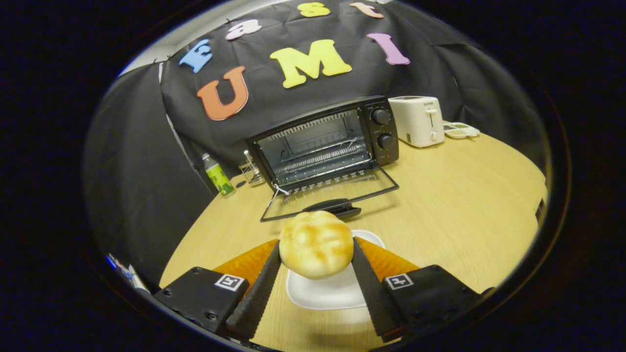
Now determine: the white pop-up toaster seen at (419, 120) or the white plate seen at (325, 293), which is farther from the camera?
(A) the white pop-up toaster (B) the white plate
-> (A) the white pop-up toaster
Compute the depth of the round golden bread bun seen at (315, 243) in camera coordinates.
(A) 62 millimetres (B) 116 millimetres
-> (B) 116 millimetres
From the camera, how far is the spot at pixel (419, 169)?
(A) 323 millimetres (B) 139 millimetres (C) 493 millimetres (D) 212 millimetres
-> (A) 323 millimetres
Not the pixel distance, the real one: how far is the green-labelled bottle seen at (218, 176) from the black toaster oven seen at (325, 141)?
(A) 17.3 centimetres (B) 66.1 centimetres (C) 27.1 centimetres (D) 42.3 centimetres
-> (D) 42.3 centimetres
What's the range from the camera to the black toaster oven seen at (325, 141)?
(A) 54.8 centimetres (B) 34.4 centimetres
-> (A) 54.8 centimetres
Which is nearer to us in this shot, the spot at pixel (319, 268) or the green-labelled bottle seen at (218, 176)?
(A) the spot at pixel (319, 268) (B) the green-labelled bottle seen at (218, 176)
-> (A) the spot at pixel (319, 268)
